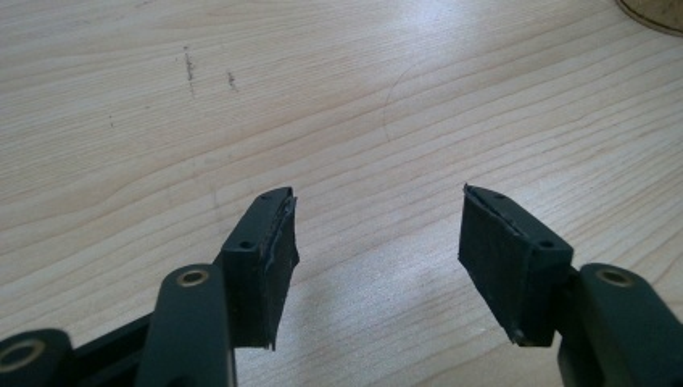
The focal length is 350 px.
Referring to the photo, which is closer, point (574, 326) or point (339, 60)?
point (574, 326)

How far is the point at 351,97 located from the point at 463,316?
11.2 centimetres

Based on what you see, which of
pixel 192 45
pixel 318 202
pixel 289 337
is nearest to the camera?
pixel 289 337

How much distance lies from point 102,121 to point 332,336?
0.511ft

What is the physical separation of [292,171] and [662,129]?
169mm

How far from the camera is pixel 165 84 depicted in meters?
0.186

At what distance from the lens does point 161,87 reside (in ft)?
0.607

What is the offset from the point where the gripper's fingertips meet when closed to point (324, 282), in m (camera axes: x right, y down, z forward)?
(-0.016, 0.026, 0.018)

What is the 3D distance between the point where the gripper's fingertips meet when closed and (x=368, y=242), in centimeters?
2.8

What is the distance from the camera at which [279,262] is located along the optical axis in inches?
3.27

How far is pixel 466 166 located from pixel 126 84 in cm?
18.1

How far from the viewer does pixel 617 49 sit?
18.4cm

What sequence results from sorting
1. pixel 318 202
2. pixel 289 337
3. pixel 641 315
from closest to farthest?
pixel 641 315 < pixel 289 337 < pixel 318 202

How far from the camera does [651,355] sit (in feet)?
0.162

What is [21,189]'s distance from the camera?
159 mm

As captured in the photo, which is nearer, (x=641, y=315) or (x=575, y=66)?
(x=641, y=315)

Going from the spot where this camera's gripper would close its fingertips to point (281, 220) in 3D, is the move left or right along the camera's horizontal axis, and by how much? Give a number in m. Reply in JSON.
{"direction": "left", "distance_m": 0.024}

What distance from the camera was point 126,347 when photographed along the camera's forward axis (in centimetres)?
6.2

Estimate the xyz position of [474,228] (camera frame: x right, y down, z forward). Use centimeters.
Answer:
(3.6, 0.9, 9.4)

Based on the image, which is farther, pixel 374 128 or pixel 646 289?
pixel 374 128

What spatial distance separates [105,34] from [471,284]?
24.4 cm

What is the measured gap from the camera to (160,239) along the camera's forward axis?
14.4cm

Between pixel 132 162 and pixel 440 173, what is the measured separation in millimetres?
142

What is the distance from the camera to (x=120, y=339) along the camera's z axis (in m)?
0.061

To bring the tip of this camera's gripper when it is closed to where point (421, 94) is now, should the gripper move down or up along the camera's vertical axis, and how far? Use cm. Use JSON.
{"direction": "up", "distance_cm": 5.7}

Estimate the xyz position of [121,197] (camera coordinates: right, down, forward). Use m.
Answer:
(-0.098, 0.002, 0.154)

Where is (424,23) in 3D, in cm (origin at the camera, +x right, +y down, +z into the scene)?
(4.8, -9.8, 20.1)
